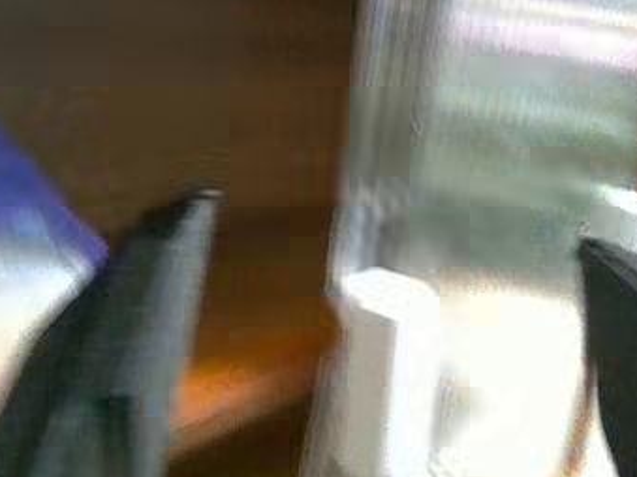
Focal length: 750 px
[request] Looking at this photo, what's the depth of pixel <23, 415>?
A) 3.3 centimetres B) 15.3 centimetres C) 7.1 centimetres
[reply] C
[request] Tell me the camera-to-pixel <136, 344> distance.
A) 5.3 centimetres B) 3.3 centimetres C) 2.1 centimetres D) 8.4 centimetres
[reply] D
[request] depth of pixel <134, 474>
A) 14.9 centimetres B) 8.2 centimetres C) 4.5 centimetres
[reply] B
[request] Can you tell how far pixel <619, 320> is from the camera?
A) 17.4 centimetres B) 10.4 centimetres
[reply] B
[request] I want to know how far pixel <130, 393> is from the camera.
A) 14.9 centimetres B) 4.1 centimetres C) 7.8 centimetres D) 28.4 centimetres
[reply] C
